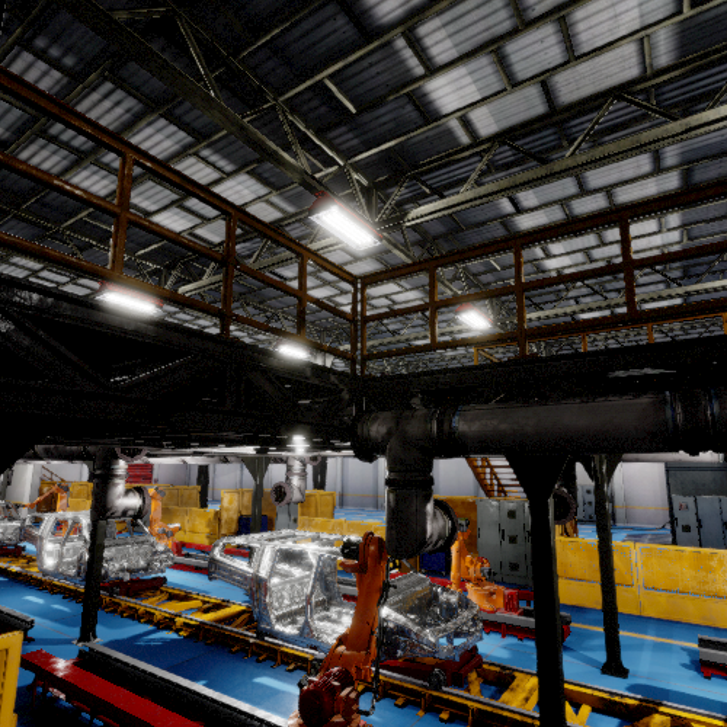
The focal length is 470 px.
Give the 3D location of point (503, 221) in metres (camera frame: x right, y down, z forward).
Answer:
(3.48, -3.48, 11.62)

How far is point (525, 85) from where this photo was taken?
7569mm

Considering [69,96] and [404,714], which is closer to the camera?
[404,714]

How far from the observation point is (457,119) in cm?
833

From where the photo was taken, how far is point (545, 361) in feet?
14.9

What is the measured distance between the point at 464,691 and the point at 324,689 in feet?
11.0

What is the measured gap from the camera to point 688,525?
51.5 feet

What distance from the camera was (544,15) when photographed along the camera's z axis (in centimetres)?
648

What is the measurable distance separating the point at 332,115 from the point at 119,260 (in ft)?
20.3

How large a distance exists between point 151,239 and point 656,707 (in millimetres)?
14161

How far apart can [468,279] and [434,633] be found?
11520 millimetres

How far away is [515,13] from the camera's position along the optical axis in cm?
644

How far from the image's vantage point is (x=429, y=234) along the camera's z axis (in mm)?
12408

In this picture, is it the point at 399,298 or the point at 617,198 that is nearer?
the point at 617,198

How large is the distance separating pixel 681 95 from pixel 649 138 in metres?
1.45

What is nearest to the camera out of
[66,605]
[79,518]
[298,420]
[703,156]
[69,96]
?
[298,420]

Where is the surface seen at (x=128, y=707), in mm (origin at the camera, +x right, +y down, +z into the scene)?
(-2466, 3625, 4778)

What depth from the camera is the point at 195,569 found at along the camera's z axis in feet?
44.8

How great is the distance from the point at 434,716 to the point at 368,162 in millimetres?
9425

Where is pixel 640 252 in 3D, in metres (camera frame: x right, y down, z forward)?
(7.78, -3.09, 13.03)

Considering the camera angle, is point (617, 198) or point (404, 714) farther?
point (617, 198)

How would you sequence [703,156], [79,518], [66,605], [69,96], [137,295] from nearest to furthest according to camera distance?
[69,96], [703,156], [66,605], [79,518], [137,295]

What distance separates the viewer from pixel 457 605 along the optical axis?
23.6ft
